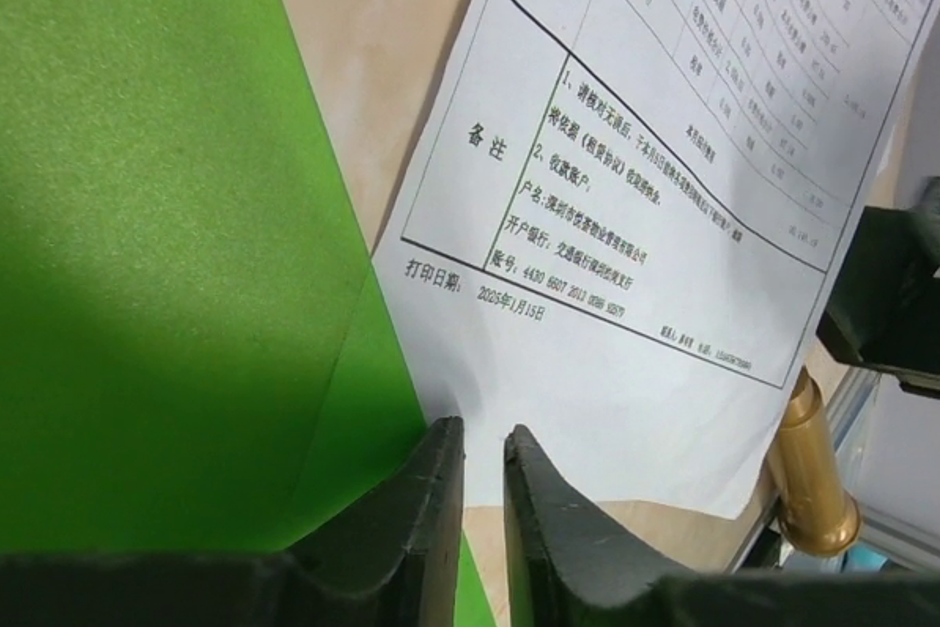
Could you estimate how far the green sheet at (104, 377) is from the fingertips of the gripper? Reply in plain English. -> The green sheet at (104, 377) lies roughly 0.079 metres from the fingertips.
